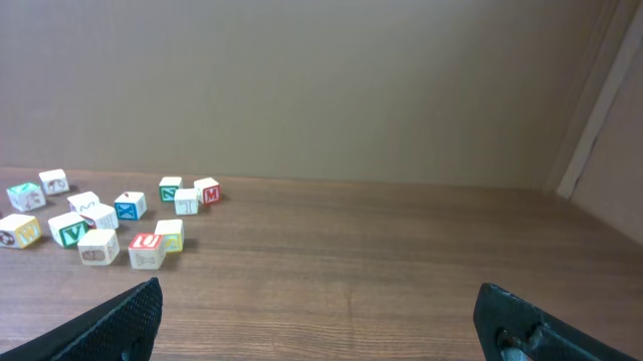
Trimming one side off the image so that the pale wooden cube @ <98, 249> is cut out, which side goes, the right or left? left
In the camera's view, would moving the gripper a little to the right bring it sideways nearer to the pale wooden cube @ <98, 249>? no
Would a sideways shift to the camera's left take the gripper away from or toward the green-lettered cube @ <67, 226>? toward
Which half of the photo would you search to find the green-lettered cube @ <67, 226>, right or left? left
